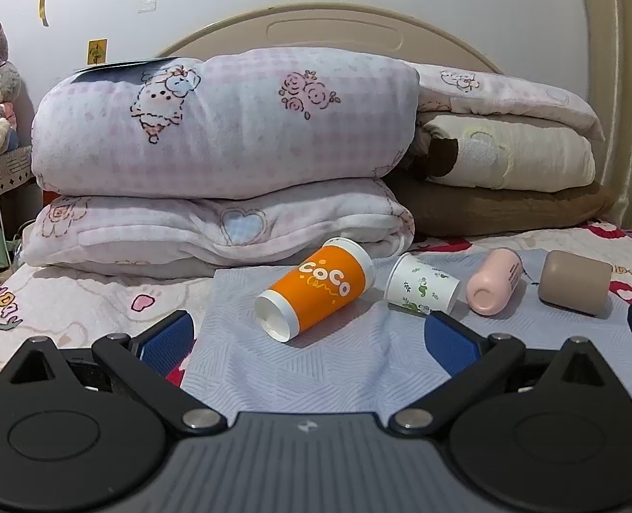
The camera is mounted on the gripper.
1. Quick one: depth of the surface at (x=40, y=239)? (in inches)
17.5 in
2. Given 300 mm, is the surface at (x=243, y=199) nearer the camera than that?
nope
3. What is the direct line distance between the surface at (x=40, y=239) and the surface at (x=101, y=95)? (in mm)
244 mm
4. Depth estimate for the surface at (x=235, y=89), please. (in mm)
457 mm
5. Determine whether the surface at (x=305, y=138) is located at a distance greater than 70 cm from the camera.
nope
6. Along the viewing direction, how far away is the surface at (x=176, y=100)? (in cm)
44.2 cm
